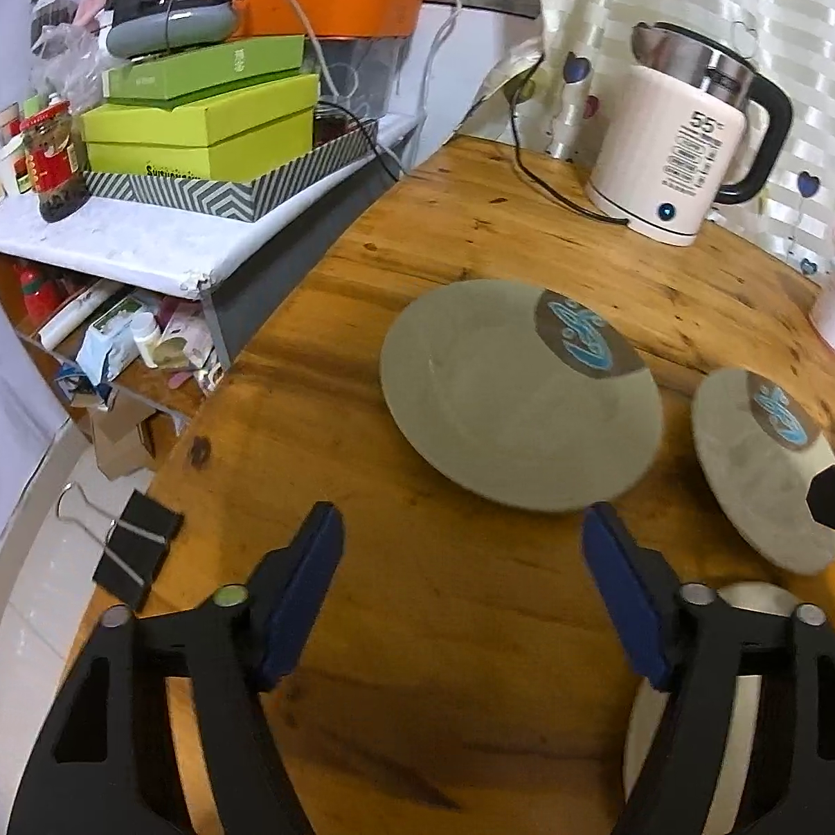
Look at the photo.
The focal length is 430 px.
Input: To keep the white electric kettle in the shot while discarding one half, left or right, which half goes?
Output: left
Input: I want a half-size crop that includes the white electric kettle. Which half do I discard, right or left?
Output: left
